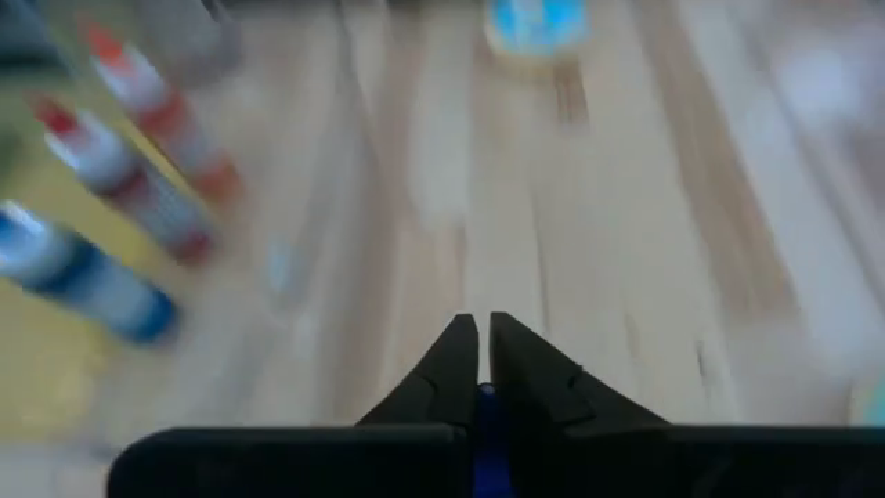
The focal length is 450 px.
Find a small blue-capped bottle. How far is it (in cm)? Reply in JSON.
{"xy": [53, 262], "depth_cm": 20.9}
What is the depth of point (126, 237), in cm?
34.2
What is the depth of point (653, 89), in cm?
34.5
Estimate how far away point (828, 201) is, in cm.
26.9
